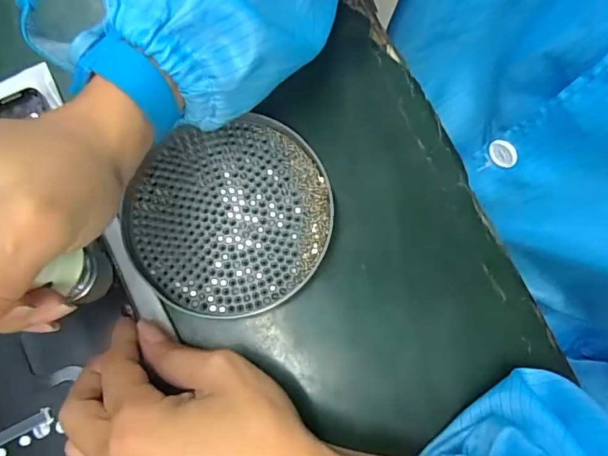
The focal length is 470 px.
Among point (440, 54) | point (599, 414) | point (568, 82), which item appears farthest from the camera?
point (440, 54)

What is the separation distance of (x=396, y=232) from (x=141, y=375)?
5.96 inches

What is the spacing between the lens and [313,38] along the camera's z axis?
0.817 ft

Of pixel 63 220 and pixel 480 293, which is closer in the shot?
pixel 63 220

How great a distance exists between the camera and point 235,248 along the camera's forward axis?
0.862 ft

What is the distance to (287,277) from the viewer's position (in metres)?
0.258

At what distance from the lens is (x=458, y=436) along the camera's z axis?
0.775 ft

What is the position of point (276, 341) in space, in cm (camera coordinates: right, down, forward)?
(-1.5, 6.2, 25.9)

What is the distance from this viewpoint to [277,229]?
0.264 meters

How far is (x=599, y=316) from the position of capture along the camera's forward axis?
286 mm

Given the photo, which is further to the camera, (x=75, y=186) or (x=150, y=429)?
(x=150, y=429)

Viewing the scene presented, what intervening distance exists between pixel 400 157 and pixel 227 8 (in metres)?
0.126

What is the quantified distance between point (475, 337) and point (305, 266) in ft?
0.333

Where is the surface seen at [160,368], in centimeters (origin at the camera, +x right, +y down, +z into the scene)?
(-6.7, 6.6, 22.3)

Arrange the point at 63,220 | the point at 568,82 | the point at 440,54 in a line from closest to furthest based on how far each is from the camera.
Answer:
1. the point at 63,220
2. the point at 568,82
3. the point at 440,54

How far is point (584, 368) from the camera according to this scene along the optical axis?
0.343 m

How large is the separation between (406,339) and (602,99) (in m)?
0.152

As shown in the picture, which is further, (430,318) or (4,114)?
(4,114)

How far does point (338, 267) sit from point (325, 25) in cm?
13.3

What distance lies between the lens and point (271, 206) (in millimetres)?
266

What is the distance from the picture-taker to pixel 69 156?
0.164 metres

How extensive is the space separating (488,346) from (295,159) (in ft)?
0.487

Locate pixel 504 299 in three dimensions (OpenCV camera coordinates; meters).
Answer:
(0.114, 0.040, 0.265)
